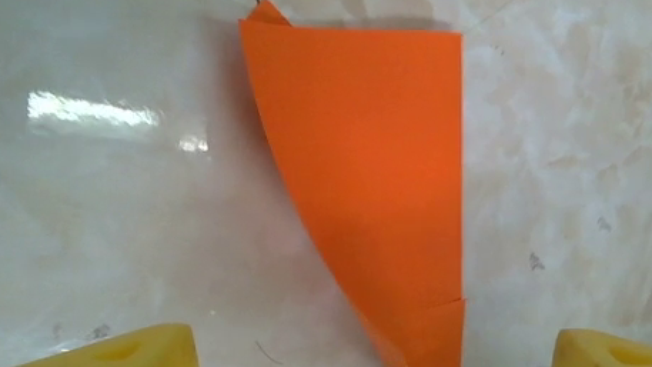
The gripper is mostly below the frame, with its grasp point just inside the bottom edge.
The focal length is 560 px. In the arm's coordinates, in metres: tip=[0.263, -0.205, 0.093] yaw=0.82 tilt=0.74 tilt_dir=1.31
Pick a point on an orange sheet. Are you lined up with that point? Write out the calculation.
Orange sheet: pixel (360, 107)
Spot straight below the gripper: (192, 241)
Gap right in the image: about 0.051 m
Gap up in the image: about 0.036 m
Image right, in the arm's axes = (cos(yaw), sin(yaw)) = (cos(0.82), sin(0.82)) = (0.682, 0.731)
Image up, in the arm's axes = (-sin(yaw), cos(yaw)) = (-0.731, 0.682)
Move = gap right * image right + gap up * image up = 0.051 * (0.682, 0.731) + 0.036 * (-0.731, 0.682) = (0.008, 0.062) m
Goal = tip + move = (0.263, -0.205) + (0.008, 0.062) = (0.271, -0.143) m
Length of the move = sqrt(0.008^2 + 0.062^2) = 0.063 m
Lined up (within 0.02 m)? 0.063 >= 0.02, so no
